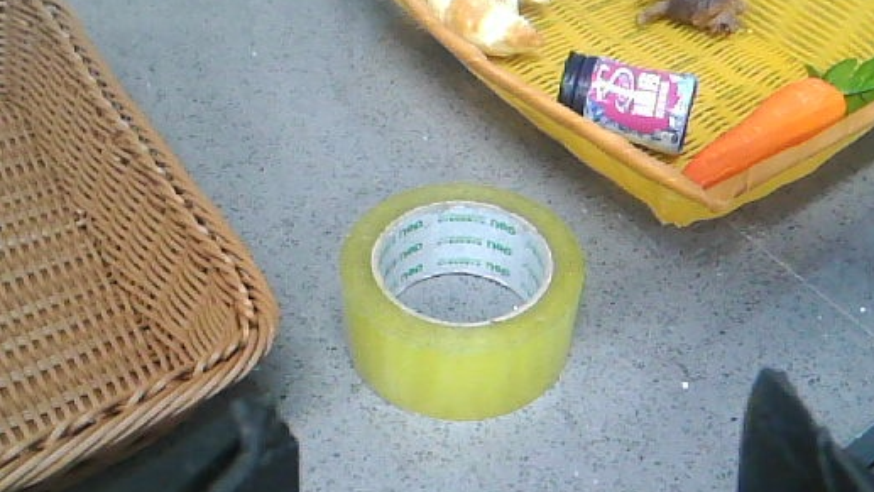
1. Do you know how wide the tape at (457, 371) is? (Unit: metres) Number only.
0.101
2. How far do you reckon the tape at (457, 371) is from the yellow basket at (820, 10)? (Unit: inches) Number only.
16.4
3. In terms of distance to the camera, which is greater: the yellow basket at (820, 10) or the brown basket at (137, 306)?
yellow basket
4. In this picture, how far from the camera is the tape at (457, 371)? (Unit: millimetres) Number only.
347
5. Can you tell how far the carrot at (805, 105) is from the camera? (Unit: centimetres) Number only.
49.9
